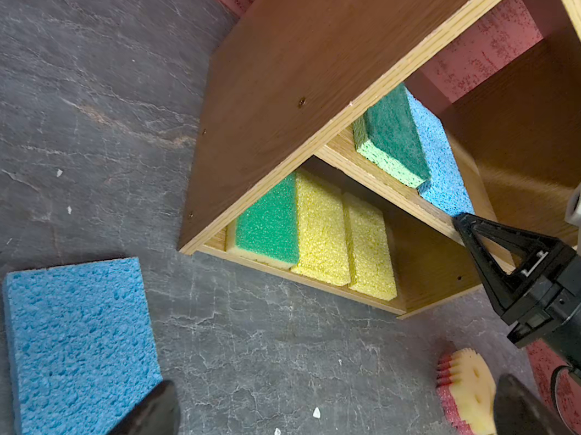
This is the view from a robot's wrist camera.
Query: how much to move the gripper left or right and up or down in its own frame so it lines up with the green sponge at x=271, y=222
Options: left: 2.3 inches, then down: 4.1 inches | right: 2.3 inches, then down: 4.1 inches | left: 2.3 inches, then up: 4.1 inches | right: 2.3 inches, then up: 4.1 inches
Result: left: 2.3 inches, then down: 4.1 inches
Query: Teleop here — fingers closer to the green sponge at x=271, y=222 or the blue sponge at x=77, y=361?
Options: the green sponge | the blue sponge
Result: the blue sponge
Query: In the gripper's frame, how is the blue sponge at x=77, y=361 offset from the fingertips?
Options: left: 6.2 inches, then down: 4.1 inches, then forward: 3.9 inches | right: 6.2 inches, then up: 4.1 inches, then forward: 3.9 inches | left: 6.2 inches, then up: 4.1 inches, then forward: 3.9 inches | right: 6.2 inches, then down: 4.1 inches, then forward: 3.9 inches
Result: left: 6.2 inches, then down: 4.1 inches, then forward: 3.9 inches
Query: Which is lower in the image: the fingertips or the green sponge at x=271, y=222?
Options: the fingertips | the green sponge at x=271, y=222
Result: the fingertips
